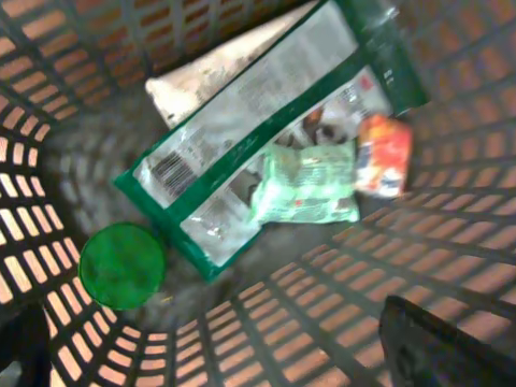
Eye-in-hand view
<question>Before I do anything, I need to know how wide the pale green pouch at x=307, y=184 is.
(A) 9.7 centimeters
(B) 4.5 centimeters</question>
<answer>A</answer>
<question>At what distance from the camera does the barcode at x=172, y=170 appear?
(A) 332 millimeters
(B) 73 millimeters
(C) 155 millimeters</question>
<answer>A</answer>
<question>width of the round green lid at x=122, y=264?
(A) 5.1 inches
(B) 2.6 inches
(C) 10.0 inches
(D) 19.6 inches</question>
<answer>B</answer>
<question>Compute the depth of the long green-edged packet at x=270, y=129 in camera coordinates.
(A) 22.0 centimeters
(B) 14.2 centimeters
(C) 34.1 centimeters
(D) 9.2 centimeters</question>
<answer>C</answer>
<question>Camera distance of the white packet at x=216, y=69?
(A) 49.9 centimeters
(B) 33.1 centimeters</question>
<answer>B</answer>
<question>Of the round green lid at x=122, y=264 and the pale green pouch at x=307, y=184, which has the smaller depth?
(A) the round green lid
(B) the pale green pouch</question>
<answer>A</answer>
